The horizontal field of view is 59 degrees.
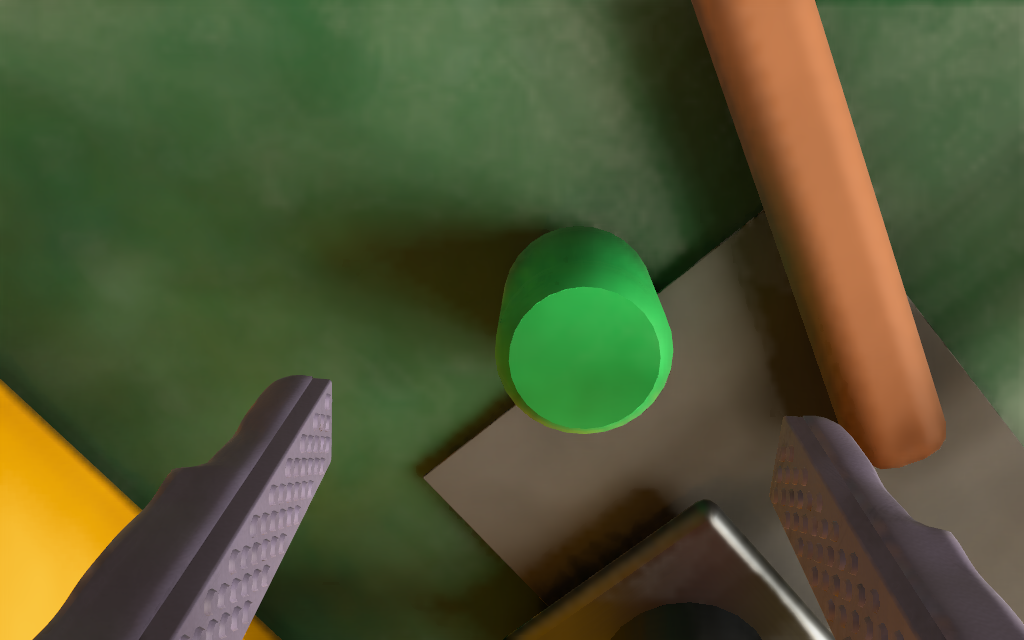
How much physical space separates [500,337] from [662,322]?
0.032 m

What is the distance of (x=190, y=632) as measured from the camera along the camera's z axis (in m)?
0.100

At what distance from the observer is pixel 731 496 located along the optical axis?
230 mm

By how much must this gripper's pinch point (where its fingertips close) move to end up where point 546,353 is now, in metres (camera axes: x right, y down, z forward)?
(-0.001, -0.015, 0.013)

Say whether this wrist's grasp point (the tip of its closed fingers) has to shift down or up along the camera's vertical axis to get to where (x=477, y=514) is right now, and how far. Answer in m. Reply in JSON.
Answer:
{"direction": "down", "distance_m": 0.029}

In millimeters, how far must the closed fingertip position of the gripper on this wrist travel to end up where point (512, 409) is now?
59

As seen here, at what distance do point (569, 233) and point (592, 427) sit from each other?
48mm

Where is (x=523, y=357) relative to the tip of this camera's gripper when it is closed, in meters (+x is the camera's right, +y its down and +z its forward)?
(-0.005, -0.014, 0.014)

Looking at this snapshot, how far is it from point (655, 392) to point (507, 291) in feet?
0.129

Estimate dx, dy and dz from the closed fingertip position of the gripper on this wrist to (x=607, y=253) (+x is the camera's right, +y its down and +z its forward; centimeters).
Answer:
(1.3, -3.6, 2.5)

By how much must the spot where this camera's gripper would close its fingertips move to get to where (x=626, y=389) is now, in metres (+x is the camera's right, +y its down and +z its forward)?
(0.015, -0.008, 0.015)

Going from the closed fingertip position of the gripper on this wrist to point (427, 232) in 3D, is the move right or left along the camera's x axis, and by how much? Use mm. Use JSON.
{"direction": "left", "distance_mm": 28}

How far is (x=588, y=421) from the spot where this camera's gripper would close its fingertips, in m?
0.019

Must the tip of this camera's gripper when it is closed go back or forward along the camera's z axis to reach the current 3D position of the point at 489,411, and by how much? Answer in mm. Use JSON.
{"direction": "forward", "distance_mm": 63}

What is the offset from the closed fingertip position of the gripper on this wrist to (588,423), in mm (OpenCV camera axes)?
(8, -1, 18)

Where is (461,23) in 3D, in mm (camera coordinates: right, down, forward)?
(-11, -66, 202)

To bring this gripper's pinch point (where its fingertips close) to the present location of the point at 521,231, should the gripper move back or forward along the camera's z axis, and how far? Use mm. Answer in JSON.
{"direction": "forward", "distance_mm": 49}

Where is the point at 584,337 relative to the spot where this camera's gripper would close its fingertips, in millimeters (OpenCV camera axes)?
(7, -18, 12)

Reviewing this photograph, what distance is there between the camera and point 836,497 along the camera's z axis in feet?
0.441

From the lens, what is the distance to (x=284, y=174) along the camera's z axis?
0.213 metres
